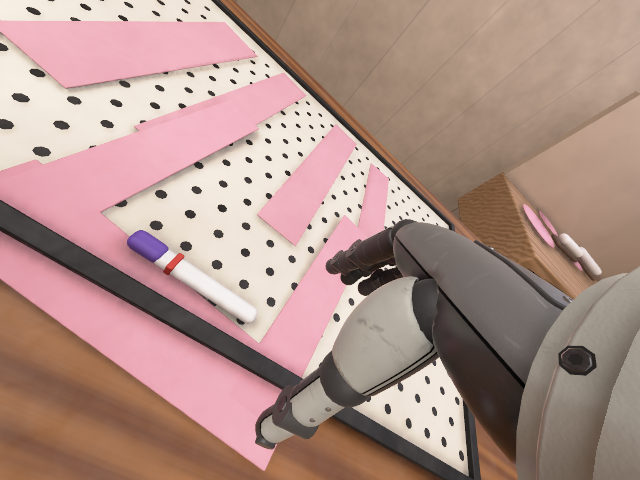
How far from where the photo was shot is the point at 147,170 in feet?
1.40

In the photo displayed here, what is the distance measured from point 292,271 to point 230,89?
0.49 m

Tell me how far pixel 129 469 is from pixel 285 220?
0.42 meters

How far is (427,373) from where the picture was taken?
60.6 cm

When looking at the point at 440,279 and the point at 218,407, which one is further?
the point at 218,407

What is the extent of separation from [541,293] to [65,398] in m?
0.41

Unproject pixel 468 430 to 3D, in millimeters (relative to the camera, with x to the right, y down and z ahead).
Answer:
(327, 419, 585)

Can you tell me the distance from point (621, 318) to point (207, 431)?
1.354 ft

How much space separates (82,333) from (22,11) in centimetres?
54.4

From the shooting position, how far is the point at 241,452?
1.104ft

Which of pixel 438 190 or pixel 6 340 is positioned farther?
pixel 438 190

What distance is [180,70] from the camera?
0.59m

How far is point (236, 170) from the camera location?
54.9 centimetres

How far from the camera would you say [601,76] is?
5.379 feet

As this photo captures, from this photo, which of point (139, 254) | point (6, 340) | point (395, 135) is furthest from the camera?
point (395, 135)

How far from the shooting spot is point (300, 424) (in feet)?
0.32

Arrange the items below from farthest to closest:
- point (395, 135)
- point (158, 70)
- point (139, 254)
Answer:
point (395, 135) > point (158, 70) > point (139, 254)

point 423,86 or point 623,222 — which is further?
point 423,86

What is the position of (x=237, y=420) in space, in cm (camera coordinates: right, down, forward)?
(-10.8, 23.7, 34.9)

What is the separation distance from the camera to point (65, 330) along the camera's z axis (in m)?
0.30

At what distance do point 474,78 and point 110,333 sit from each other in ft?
7.68

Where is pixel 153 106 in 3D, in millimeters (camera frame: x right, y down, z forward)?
(-313, -251, 499)

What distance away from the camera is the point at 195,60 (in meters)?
0.62
